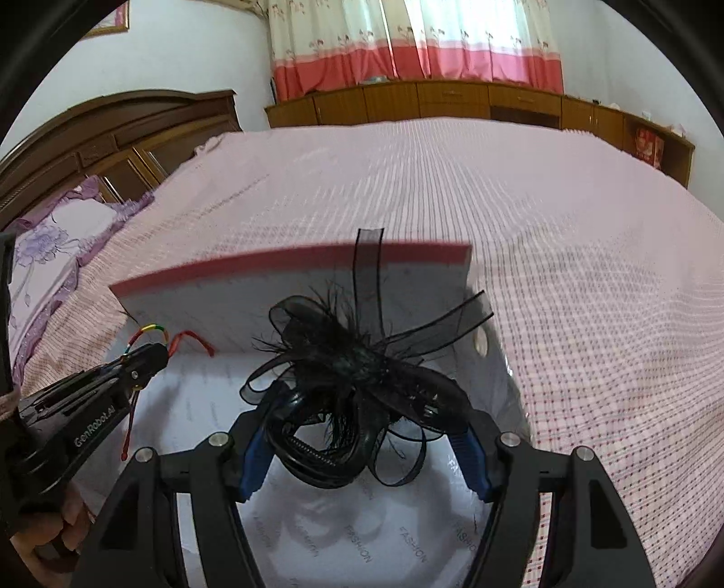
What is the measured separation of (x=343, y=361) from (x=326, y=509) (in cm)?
8.4

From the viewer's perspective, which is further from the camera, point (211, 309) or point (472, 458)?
point (211, 309)

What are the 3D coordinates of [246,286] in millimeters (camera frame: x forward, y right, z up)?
(150, -67, 15)

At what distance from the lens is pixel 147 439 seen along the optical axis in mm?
146

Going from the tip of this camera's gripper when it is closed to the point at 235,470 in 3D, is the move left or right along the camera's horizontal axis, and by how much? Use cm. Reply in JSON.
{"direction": "left", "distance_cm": 3.8}

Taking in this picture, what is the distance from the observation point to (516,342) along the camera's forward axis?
166mm

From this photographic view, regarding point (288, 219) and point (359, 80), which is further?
point (359, 80)

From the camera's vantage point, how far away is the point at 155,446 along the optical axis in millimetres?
143

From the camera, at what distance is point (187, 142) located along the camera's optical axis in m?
0.885

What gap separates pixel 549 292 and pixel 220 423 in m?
0.261

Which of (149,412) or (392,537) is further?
(149,412)

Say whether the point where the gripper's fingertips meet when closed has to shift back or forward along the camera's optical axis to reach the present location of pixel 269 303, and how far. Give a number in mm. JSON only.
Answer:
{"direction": "forward", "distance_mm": 29}

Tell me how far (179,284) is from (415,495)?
18.6 cm

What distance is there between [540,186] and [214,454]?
461 mm

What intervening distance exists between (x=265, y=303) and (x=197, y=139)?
1333 mm

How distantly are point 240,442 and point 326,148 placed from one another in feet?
2.502

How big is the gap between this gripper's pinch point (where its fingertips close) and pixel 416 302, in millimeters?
52

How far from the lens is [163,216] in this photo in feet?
1.612

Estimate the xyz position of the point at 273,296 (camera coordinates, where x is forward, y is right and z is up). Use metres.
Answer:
(0.153, -0.051, 0.009)

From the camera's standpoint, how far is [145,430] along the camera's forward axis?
0.500ft

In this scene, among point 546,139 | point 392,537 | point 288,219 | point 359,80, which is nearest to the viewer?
point 392,537

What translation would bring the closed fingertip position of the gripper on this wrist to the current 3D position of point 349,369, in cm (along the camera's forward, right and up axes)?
(-3.4, -0.6, 1.7)

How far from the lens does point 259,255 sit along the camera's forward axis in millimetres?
136

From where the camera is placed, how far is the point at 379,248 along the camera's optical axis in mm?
125

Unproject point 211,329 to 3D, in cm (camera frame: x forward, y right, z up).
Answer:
(18.2, -11.1, -1.1)

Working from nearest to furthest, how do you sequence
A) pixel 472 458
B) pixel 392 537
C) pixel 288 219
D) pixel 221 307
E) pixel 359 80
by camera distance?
1. pixel 472 458
2. pixel 392 537
3. pixel 221 307
4. pixel 288 219
5. pixel 359 80

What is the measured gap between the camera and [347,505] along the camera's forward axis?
11.4 centimetres
